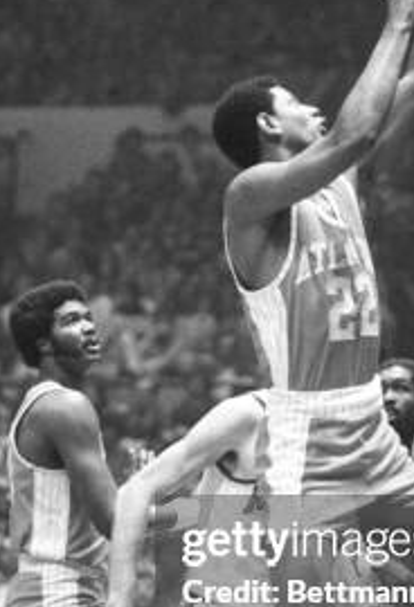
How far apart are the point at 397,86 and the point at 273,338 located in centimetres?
76

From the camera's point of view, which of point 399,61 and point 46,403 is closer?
point 399,61

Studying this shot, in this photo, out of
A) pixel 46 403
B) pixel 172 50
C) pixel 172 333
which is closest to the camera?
pixel 46 403

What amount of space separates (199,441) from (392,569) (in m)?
2.02

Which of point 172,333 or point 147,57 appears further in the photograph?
point 147,57

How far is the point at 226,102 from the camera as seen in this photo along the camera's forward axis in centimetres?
630

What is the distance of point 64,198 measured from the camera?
64.5ft

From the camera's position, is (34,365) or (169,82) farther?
(169,82)

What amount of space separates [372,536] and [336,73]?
14.1m

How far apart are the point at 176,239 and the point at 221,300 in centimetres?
84

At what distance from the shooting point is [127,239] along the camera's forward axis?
19.0 metres

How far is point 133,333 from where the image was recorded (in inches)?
700

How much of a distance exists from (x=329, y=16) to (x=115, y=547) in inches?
601

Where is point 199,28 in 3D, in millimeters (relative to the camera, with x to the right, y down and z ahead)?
(-75, -2632, 21635)

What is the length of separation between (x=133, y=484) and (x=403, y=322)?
11254 mm

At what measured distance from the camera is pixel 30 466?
7.00 meters

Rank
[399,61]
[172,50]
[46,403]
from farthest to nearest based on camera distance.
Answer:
1. [172,50]
2. [46,403]
3. [399,61]

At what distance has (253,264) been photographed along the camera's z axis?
607 centimetres

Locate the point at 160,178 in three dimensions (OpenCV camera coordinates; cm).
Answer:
(-40, -107, 1942)

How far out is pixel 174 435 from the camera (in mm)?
15888

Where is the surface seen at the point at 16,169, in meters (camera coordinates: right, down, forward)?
(-1.70, -1.20, 20.34)

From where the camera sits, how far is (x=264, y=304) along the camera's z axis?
606 cm

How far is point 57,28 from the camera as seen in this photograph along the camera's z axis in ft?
71.9
